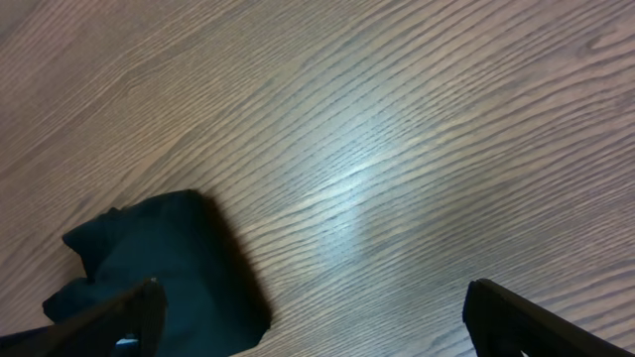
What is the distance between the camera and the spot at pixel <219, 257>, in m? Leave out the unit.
0.303
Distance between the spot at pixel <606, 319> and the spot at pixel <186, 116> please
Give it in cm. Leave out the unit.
41.8
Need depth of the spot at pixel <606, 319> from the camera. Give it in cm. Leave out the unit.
24.8
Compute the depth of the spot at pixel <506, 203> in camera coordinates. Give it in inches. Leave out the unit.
10.5
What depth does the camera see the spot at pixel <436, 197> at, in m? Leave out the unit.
0.282
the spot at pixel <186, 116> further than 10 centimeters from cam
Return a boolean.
True
